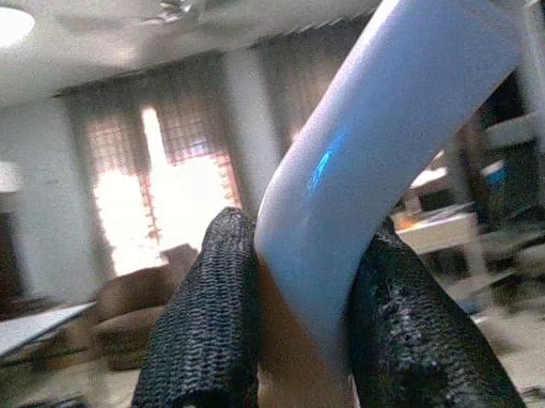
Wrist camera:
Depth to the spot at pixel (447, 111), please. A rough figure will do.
roughly 7 centimetres
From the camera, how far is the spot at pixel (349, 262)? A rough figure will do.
roughly 7 centimetres
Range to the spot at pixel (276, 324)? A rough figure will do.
roughly 8 centimetres
